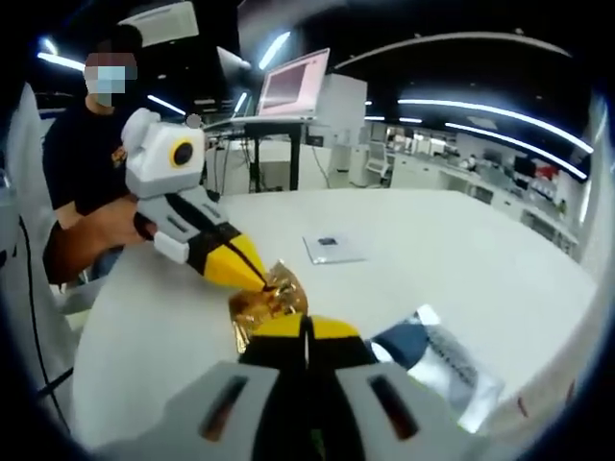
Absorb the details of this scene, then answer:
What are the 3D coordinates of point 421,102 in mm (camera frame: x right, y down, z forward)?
(2893, -3205, 3763)

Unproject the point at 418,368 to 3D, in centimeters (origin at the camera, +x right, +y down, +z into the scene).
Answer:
(8.0, 10.0, 10.3)

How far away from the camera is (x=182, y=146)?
0.143m

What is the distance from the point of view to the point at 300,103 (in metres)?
0.521

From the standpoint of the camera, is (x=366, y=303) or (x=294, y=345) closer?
(x=294, y=345)

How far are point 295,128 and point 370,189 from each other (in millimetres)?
308

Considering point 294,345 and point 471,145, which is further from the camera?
point 471,145

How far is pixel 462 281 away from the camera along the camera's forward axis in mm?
194

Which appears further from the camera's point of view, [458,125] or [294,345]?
[458,125]

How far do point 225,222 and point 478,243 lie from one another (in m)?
0.430

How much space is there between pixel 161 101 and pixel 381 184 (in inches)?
236.87

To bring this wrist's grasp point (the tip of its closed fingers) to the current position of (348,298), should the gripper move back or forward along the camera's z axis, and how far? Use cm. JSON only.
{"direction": "forward", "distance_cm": 4.7}

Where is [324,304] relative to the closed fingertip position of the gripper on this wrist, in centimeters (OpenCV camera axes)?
(0.4, 1.1, 4.0)

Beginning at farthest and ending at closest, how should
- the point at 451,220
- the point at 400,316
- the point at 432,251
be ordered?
the point at 451,220, the point at 432,251, the point at 400,316

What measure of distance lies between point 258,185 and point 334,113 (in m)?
3.544

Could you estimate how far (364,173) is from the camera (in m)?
3.537

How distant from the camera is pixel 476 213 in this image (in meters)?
0.480

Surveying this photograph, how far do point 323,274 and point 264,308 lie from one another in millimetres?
79

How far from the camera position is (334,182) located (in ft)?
12.422

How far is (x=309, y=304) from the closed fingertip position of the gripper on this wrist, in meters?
0.041

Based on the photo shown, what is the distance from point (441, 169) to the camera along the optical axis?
6.717 ft

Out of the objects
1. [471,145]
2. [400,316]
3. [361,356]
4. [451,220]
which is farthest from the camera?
[471,145]

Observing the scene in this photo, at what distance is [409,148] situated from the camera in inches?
176.92

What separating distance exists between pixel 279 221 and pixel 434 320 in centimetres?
25.1

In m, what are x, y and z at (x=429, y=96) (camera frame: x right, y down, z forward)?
(2.988, -3.242, 3.477)

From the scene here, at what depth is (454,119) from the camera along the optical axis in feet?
12.023

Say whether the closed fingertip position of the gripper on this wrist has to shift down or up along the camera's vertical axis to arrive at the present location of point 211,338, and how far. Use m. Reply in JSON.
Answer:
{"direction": "down", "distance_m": 0.027}
